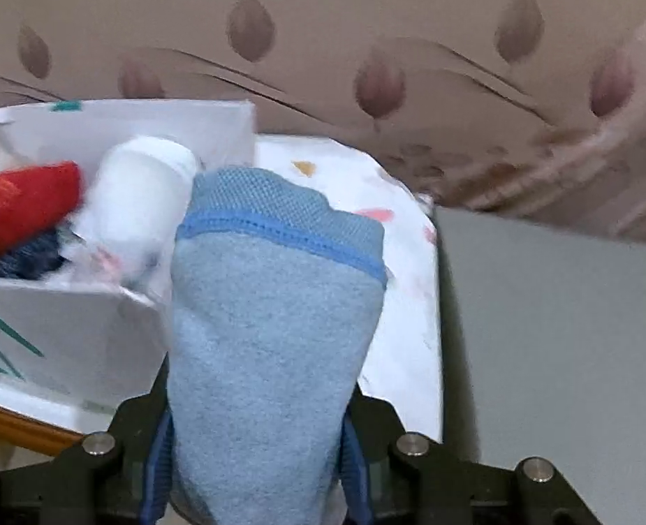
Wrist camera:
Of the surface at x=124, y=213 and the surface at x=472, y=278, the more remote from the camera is the surface at x=472, y=278.
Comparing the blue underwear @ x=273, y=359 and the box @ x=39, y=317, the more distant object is the box.
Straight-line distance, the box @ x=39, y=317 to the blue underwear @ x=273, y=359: 157 millimeters.
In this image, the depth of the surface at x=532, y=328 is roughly 371 millimeters.
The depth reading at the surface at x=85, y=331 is 183 millimeters.
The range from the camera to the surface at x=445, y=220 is 484 millimeters.
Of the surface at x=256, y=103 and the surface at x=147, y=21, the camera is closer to the surface at x=147, y=21.
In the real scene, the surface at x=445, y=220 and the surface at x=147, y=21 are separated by 414 millimeters, point to point.
